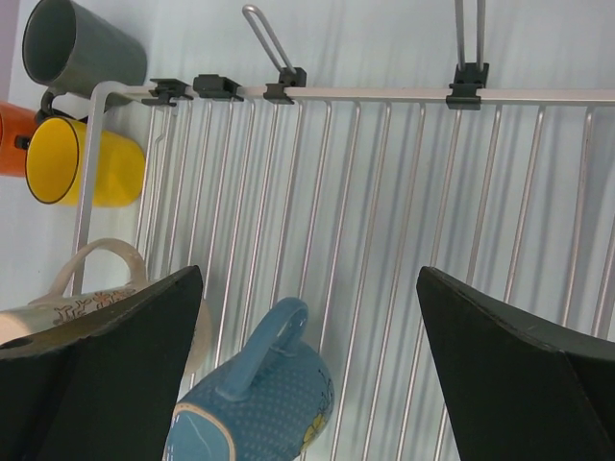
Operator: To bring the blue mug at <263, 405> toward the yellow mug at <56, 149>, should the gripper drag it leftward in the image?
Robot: yes
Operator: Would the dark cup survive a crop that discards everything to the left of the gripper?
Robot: no
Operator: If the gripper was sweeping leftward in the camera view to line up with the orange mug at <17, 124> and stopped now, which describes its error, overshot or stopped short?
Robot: stopped short
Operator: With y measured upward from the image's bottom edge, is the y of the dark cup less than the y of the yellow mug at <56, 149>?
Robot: no
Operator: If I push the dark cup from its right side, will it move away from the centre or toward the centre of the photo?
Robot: away from the centre
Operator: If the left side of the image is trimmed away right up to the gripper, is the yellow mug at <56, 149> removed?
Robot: yes
